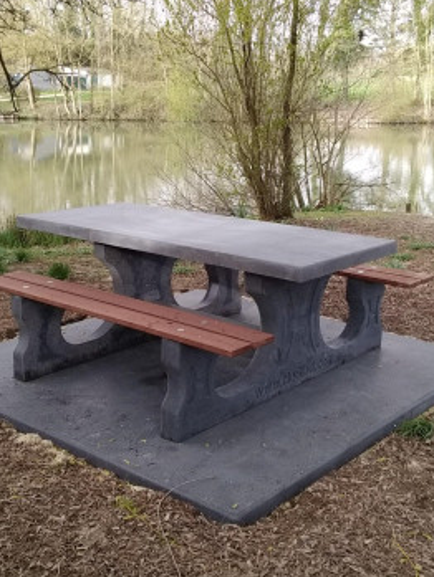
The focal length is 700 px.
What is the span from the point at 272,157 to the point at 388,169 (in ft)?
30.5

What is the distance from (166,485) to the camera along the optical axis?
9.18 ft

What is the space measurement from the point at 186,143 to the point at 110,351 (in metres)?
8.08

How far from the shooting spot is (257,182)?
1054cm

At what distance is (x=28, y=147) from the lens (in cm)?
2763

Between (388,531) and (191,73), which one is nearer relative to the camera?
(388,531)

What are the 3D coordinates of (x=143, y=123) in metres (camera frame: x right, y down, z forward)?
(-2.69, -6.05, 25.41)

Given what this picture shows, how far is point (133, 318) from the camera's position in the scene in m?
3.29

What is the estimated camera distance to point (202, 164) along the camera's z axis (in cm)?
1181

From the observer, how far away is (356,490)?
289 centimetres

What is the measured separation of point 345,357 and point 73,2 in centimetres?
327

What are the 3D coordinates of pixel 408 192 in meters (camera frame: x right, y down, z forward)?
(4.45, -2.24, 16.39)

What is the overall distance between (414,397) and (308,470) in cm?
101

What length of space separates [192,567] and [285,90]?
27.8 ft

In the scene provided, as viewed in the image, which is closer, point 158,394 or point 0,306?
point 158,394

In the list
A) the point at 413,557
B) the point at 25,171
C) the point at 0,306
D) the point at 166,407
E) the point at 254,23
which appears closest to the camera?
the point at 413,557

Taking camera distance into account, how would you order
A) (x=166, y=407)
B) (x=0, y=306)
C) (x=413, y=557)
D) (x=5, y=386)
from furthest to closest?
(x=0, y=306), (x=5, y=386), (x=166, y=407), (x=413, y=557)

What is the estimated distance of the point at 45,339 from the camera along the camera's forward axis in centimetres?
386

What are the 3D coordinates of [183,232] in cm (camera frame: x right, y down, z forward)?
(-20, -33, 412)

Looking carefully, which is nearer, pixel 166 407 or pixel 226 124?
pixel 166 407

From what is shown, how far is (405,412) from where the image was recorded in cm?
352

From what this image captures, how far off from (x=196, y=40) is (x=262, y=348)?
727cm

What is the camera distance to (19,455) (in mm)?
3109
